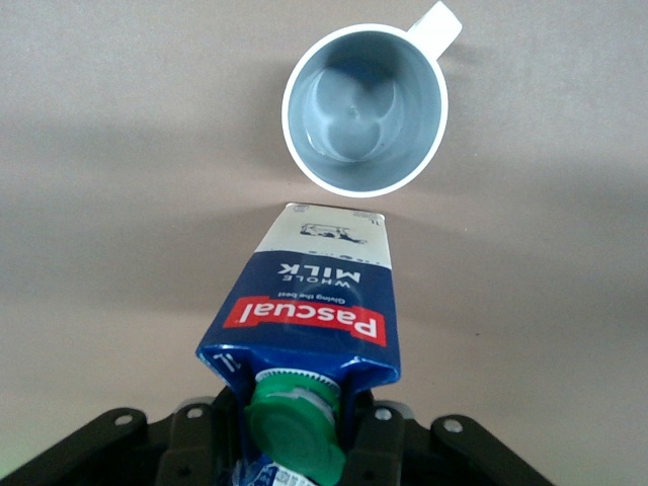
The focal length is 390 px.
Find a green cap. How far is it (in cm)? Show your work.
Position in the image: (294, 409)
Endpoints: (252, 397), (336, 440)
Apparent size = sqrt((336 - 252)^2 + (440 - 397)^2) = 94 px
Physical size: about 2.8 cm
Depth = focal length * physical size / apparent size = 390 * 2.8 / 94 = 11.6 cm
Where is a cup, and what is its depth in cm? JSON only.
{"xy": [366, 105], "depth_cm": 28.2}
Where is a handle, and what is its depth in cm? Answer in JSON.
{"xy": [437, 29], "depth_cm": 19.5}
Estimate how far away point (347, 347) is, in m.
0.116
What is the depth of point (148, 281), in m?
0.331
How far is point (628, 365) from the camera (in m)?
0.354
